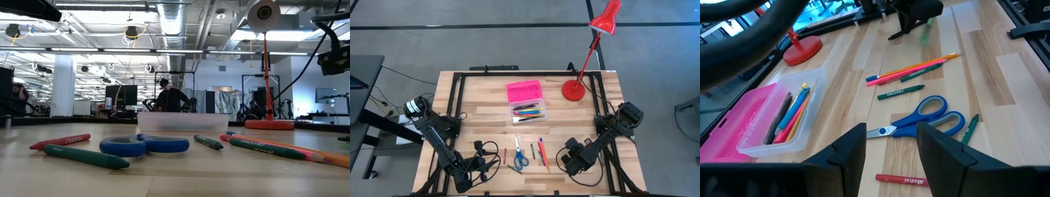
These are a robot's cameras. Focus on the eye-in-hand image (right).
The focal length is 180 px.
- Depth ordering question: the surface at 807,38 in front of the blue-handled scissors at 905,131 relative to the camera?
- No.
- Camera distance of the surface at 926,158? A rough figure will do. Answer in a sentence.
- The range from the camera to the surface at 926,158 is 89 millimeters.
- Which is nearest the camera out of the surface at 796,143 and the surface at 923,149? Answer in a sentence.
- When the surface at 796,143 and the surface at 923,149 are compared by distance to the camera, the closer is the surface at 923,149.
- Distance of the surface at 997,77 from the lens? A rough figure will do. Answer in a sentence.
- In camera coordinates, the surface at 997,77 has a depth of 277 millimeters.
